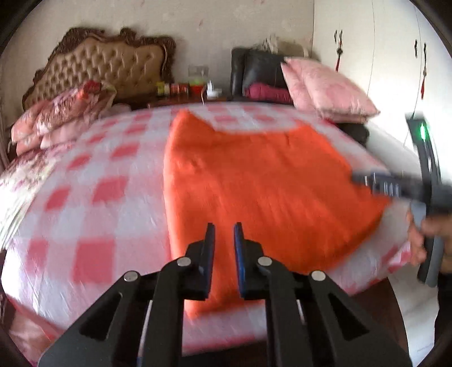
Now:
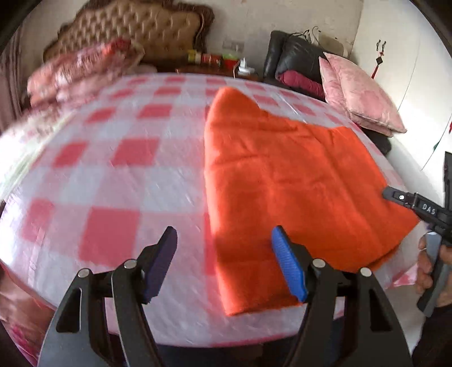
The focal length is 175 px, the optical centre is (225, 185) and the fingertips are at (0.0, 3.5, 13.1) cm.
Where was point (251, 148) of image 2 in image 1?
[204, 167]
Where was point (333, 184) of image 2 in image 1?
[291, 183]
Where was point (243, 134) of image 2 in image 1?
[196, 156]
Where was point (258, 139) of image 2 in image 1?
[211, 158]
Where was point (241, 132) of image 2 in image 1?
[194, 154]
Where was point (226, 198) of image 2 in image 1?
[181, 215]
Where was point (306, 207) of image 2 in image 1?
[262, 210]
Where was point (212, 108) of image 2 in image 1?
[170, 138]
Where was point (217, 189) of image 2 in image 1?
[173, 209]
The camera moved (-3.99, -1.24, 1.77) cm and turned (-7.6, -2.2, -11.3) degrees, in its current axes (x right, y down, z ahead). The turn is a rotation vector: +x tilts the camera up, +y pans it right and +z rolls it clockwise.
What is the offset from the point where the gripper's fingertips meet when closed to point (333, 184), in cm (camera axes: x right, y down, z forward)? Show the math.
Same point in image 1: (291, 183)
Lens distortion: too large to triangulate
Depth by eye ≈ 17.0 cm
Right of the camera ≈ 12.2 cm
Down from the camera ≈ -0.2 cm
From the fingertips = (right, down, depth) − fingertips = (12.2, -0.2, 17.0) − (0.0, 3.5, 13.1) = (12.2, -3.7, 3.9) cm
Between the fingers? no
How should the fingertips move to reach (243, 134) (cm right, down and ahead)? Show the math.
Same point in image 1: (196, 156)
Lens distortion: small
With the camera's turn undone = (196, 156) rotated by (7.6, 2.2, 11.3) degrees = (211, 127)
Shift in x = 211 − 243 = -32 px
Pixels from centre = 211 − 225 = -14 px
Depth = (focal length × move right − pixels from centre × move ahead) / shift = (175 × (-3.99) − (-14) × 1.77) / (-32) = (-698.25 − (-24.78)) / (-32) = -673.47 / (-32) = 21.0 cm
Right of the camera ≈ 2.3 cm
Down from the camera ≈ -6.4 cm
From the fingertips = (right, down, depth) − fingertips = (2.3, -6.4, 21.0) − (0.0, 3.5, 13.1) = (2.3, -9.9, 7.9) cm
Between the fingers? no
